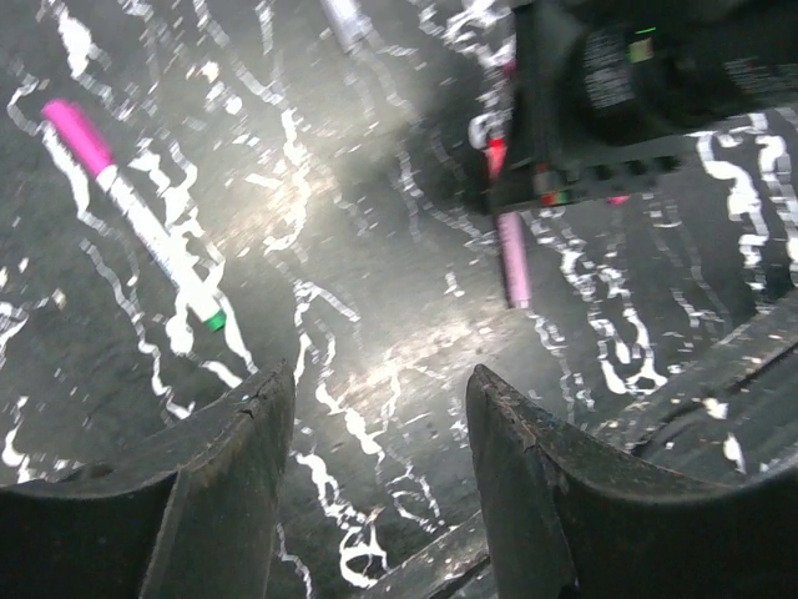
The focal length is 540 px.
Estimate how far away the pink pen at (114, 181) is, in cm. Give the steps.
Real size ~ 14.1 cm
Edges: (53, 101), (223, 324)
Apparent size = sqrt((223 - 53)**2 + (324 - 101)**2) = 280 px
Depth = focal length * real size / apparent size = 540 * 14.1 / 280 = 27.2 cm
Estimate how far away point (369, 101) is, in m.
0.318
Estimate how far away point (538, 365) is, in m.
0.344
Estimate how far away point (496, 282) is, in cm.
33.7
